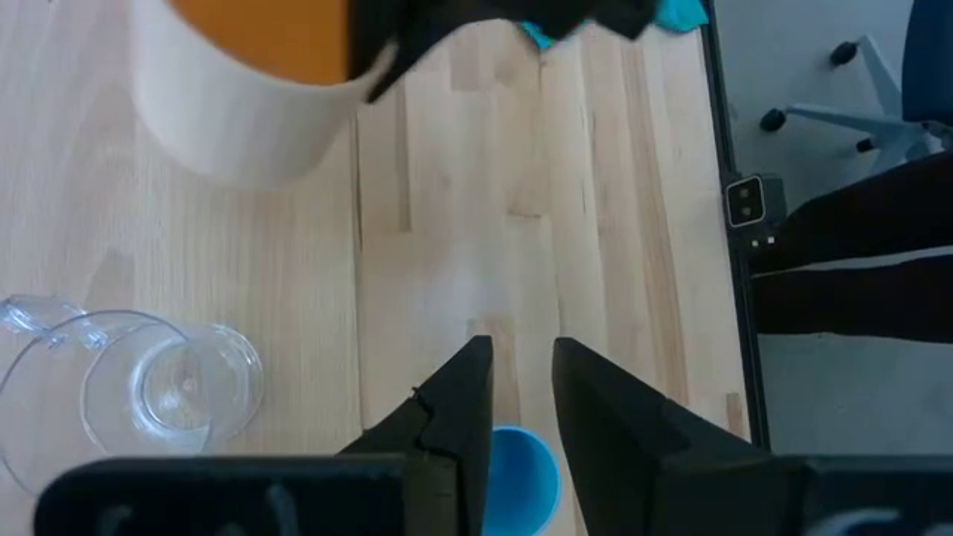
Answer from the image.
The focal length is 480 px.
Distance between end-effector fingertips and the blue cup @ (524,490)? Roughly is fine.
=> 281 mm
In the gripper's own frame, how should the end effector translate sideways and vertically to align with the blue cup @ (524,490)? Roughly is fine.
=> 22 mm right, 215 mm down
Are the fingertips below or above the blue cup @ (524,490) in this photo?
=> above
